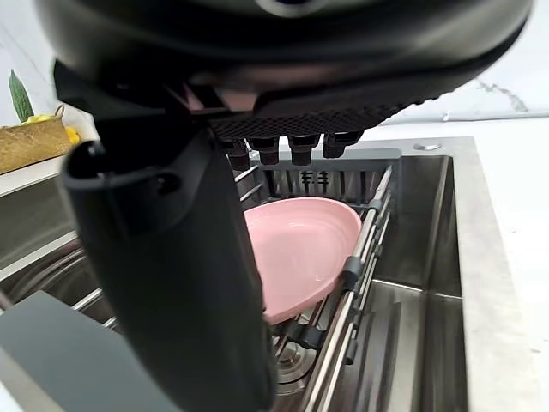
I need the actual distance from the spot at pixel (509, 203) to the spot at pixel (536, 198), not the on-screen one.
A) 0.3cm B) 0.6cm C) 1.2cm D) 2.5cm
D

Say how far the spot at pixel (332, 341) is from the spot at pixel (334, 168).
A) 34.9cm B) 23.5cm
B

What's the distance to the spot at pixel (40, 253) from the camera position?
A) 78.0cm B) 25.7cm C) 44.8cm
B

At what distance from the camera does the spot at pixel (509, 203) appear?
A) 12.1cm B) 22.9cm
B

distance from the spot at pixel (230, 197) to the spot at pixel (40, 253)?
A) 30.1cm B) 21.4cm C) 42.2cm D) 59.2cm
A

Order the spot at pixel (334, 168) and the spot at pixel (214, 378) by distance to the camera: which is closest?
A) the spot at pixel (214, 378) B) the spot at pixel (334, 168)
A

